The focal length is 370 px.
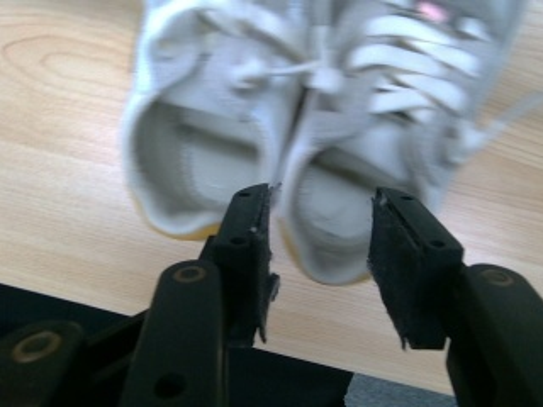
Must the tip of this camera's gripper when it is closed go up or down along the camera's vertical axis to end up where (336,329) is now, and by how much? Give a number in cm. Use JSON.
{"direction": "down", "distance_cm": 6.6}

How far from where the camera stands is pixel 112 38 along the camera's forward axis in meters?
0.185

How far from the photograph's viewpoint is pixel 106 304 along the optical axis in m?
0.233

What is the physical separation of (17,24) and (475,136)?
0.232 m

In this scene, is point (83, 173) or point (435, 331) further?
point (83, 173)

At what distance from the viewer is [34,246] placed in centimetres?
22.9

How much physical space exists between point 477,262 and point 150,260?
0.593 feet

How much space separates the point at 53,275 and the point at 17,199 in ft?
0.164

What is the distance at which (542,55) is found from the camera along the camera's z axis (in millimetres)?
156

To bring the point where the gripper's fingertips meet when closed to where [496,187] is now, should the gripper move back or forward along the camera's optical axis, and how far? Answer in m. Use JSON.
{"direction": "forward", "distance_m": 0.063}

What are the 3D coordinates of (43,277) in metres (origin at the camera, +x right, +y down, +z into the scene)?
(-0.140, 0.046, 0.234)

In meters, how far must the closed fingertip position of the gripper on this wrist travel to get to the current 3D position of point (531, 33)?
0.136

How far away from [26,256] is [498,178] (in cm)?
27.0

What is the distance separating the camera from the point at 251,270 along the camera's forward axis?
0.252 feet

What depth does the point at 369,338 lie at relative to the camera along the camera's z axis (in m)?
0.209

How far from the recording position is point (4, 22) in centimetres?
19.2

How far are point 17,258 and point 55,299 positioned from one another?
0.034 meters

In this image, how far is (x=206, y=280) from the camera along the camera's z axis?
0.069 m

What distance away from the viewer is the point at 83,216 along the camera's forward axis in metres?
0.217

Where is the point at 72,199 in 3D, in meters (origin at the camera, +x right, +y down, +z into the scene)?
(-0.113, -0.002, 0.215)

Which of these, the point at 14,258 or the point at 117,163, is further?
the point at 14,258

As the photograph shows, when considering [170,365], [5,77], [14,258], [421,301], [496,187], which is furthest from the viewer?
[14,258]

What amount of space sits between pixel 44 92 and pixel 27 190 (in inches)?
2.29

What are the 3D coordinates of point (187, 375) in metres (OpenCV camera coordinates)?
(-0.011, 0.023, 0.049)

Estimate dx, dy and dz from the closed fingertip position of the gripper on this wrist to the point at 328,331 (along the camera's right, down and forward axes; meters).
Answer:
(0.018, 0.068, 0.100)

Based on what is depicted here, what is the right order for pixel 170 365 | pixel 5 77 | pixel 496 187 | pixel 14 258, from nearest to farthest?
pixel 170 365 < pixel 496 187 < pixel 5 77 < pixel 14 258

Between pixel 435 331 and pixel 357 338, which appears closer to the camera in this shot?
pixel 435 331
